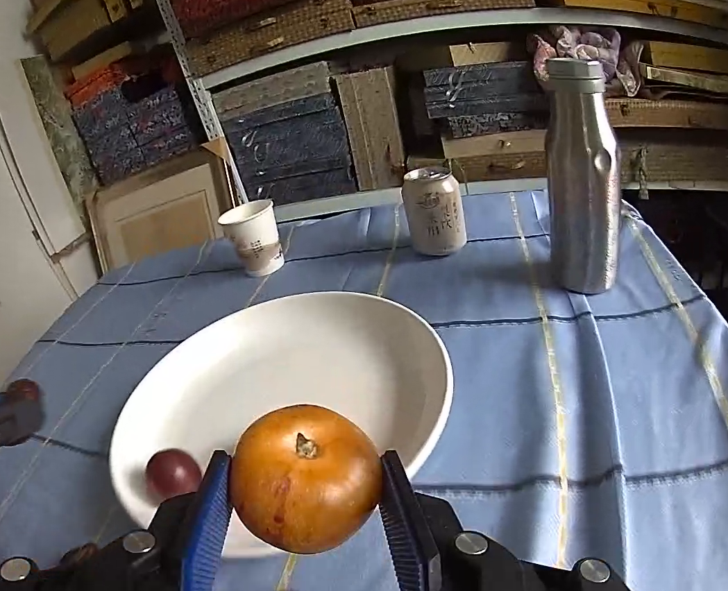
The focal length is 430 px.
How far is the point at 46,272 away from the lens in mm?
1275

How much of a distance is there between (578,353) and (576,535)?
15.5 cm

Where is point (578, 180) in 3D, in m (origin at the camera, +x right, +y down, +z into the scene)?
(0.186, -0.104, 0.329)

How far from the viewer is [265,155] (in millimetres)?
1359

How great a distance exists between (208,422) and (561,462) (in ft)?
0.864

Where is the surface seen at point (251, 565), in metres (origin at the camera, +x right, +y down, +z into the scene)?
(-0.063, 0.158, 0.209)

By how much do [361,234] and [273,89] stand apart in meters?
0.938

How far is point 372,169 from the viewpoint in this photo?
1.360 meters

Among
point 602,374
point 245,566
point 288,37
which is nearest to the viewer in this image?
point 245,566

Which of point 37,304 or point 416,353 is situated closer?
point 416,353

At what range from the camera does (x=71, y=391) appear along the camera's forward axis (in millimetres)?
407

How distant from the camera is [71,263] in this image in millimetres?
1395

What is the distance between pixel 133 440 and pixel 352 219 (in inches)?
16.77

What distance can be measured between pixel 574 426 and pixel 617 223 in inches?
7.73

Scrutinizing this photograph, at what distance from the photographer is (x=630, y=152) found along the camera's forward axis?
104.7cm

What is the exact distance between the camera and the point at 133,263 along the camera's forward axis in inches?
27.94

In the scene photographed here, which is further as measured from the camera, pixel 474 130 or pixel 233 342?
pixel 474 130

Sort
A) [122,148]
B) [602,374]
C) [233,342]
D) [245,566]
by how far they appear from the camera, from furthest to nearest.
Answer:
[122,148] → [233,342] → [602,374] → [245,566]

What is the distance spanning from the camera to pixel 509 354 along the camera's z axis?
1.061 feet

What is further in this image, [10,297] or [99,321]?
[10,297]

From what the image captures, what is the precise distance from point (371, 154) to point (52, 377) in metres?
1.139

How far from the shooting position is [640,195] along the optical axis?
1097mm

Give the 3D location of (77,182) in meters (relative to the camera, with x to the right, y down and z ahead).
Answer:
(-1.131, -0.504, 1.414)
